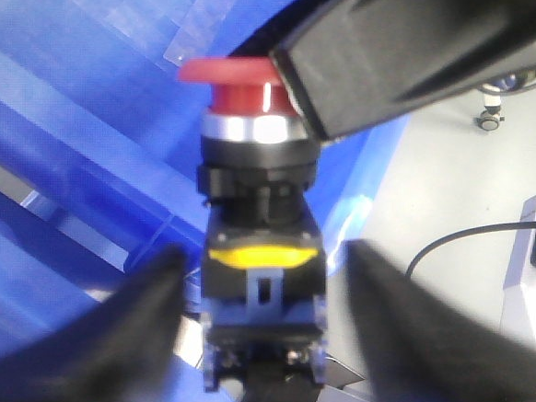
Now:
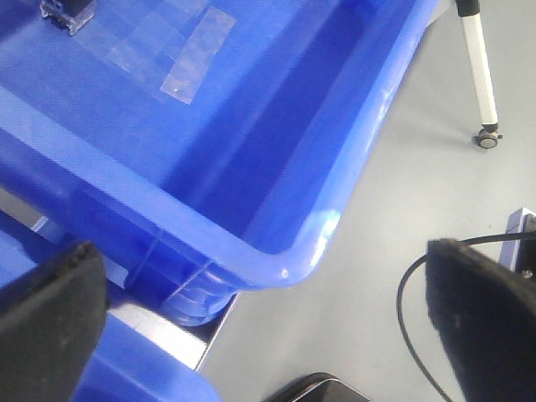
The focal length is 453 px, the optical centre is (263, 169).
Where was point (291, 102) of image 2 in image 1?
hidden
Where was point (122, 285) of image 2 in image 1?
[121, 268]
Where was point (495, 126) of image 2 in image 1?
[498, 108]
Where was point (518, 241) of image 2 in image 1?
[534, 230]
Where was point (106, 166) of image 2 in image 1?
[110, 141]
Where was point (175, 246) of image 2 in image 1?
[185, 232]
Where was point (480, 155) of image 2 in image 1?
[481, 136]
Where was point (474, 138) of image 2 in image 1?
[476, 119]
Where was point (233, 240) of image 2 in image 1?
hidden
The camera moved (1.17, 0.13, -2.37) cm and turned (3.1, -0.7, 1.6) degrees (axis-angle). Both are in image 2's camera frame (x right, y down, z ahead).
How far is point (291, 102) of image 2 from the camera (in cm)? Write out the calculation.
In image 1: hidden, so can't triangulate
Estimated depth: about 44.3 cm
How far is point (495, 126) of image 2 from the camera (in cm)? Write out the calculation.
In image 1: (498, 108)
Lens distortion: small
With the camera's turn undone = (498, 108) rotated by (-3.1, 0.7, -1.6) degrees = (502, 126)
Parallax in x = 502 - 495 = 7 px, too small to triangulate
Estimated depth: about 140.2 cm
